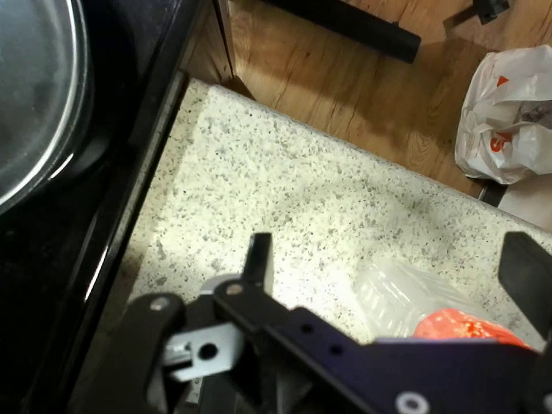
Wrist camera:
Query: How far apart are the spot at x=551, y=114 and the spot at x=311, y=83 in real space, point to point? Answer in a sentence.
Result: The estimated distance from the spot at x=311, y=83 to the spot at x=551, y=114 is 639 millimetres.
Query: Who is nearer to the camera, the spot at x=311, y=83 or the spot at x=551, y=114? Answer in a sentence.
Result: Of the spot at x=311, y=83 and the spot at x=551, y=114, the lower depth value goes to the spot at x=551, y=114.
Query: what depth is the spot at x=360, y=33 at
Answer in a sentence.
Result: The camera sees the spot at x=360, y=33 at a depth of 1171 millimetres.
